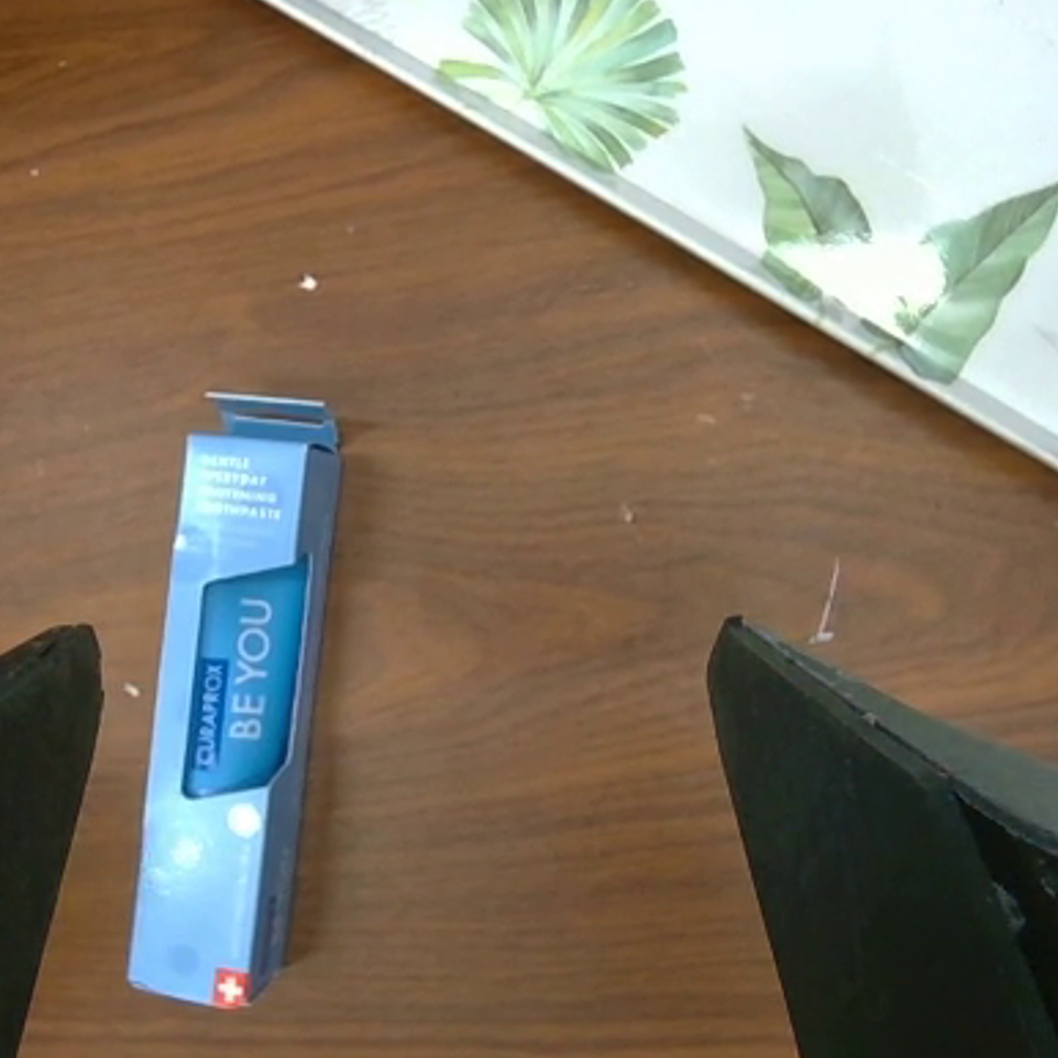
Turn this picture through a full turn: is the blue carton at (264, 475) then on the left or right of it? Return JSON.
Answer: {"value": "left"}
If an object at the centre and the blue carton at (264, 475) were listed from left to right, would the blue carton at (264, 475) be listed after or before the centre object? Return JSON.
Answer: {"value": "before"}
